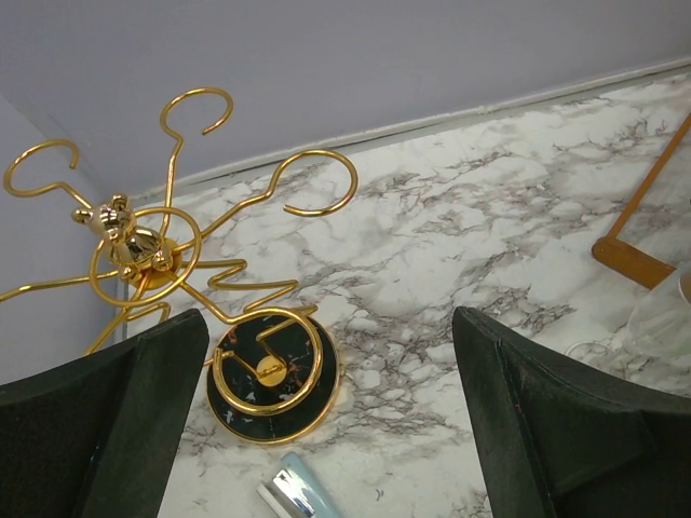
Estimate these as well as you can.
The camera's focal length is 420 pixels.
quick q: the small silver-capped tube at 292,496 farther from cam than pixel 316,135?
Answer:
nope
